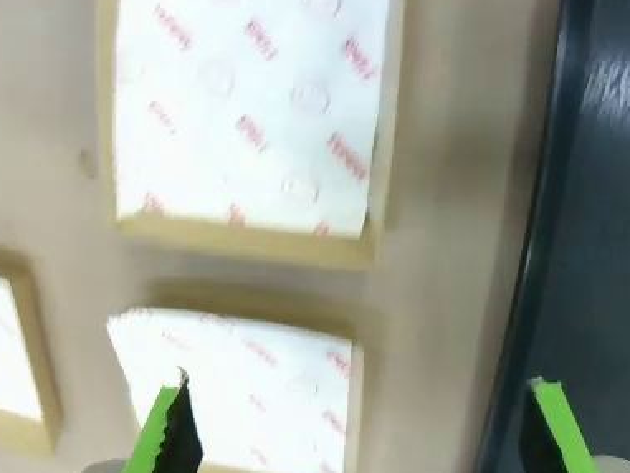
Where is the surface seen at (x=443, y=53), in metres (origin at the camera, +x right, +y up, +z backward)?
(0.054, 0.077, -0.242)

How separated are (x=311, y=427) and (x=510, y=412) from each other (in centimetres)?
11.3

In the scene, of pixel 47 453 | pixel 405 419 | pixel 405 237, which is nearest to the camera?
pixel 405 237

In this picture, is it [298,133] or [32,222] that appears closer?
[298,133]

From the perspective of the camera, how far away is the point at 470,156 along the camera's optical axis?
0.258 metres

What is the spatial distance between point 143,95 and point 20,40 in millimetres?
82

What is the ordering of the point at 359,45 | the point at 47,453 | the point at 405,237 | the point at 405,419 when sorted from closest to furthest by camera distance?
the point at 359,45, the point at 405,237, the point at 405,419, the point at 47,453

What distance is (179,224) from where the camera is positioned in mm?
299

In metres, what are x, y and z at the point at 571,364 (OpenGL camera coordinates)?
(0.131, -0.066, -0.284)

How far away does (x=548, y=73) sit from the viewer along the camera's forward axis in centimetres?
23.5

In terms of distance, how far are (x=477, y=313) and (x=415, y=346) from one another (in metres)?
0.037

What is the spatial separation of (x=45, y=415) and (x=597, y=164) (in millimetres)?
370

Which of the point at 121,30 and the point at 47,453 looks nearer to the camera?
the point at 121,30

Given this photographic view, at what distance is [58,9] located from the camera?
10.67 inches

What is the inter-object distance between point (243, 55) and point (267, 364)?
162mm

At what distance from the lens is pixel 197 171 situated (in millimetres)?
289

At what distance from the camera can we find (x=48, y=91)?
0.952ft

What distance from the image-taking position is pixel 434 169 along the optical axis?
264mm

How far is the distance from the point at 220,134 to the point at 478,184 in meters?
0.122

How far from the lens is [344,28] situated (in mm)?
247

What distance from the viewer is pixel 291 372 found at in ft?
1.043

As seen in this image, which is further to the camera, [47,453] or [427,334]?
[47,453]

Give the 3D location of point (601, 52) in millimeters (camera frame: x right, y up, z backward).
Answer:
(120, 78, -225)
